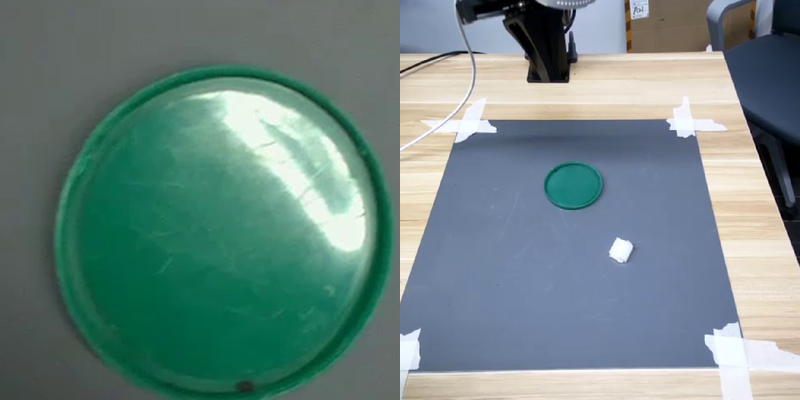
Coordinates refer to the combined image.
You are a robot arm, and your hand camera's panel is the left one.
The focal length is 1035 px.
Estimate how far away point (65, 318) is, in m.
0.28
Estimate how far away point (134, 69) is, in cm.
27.8
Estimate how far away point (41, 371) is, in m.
0.28
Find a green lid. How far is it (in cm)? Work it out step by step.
Position in the image: (222, 229)
Edge pixels: (53, 236), (392, 236)
Apparent span = 392 − 53 = 339 px
Real span ≈ 8.9 cm
Distance from the camera = focal length × real span ÷ apparent span = 1035 × 8.9 ÷ 339 = 27.2 cm
